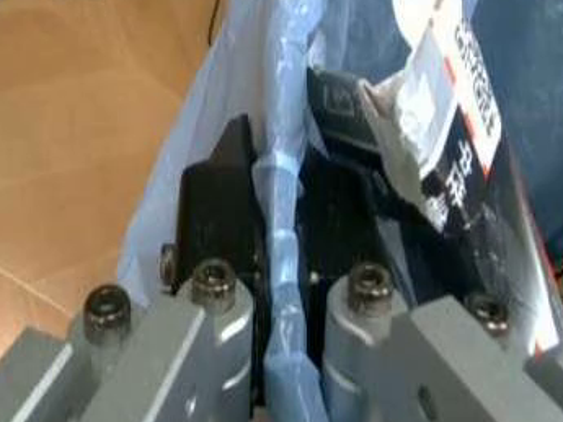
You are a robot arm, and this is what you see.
Along the viewing direction, how far away is the spot at (124, 88)?
Answer:
The depth is 38.5 inches.
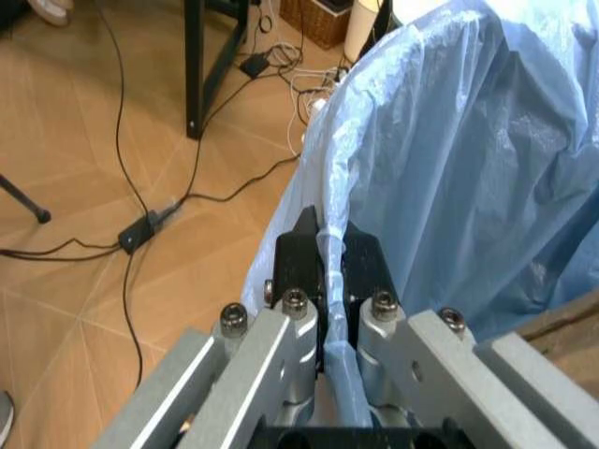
Along the viewing direction, how far away is the spot at (168, 253)?
Answer:
The depth is 37.3 inches.
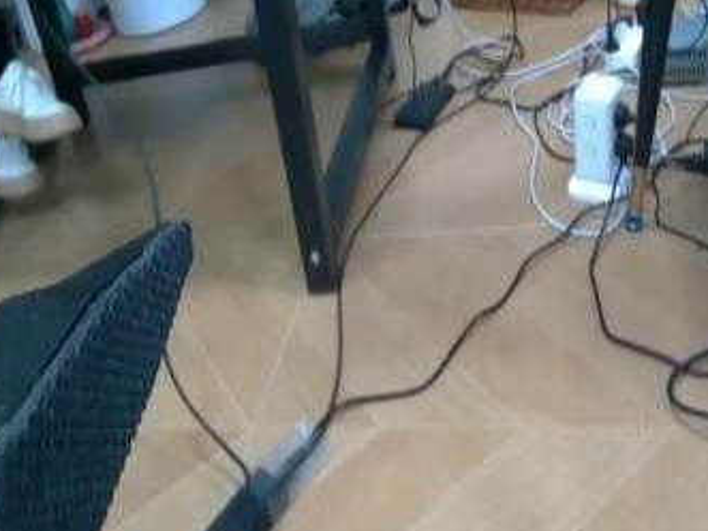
Along the viewing direction, how far away is the spot at (552, 118)?
Answer:
The depth is 57.8 inches.
